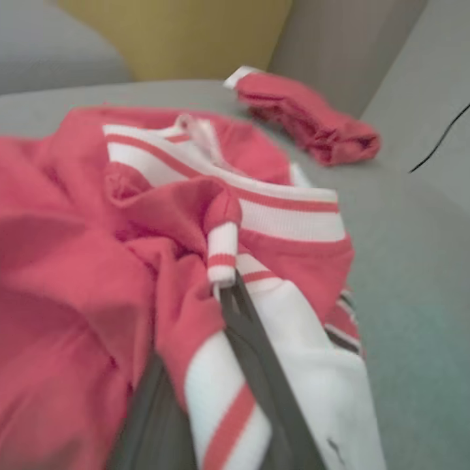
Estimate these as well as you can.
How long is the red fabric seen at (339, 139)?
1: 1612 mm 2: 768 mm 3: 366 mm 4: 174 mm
4
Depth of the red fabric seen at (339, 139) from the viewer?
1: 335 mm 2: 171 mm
1
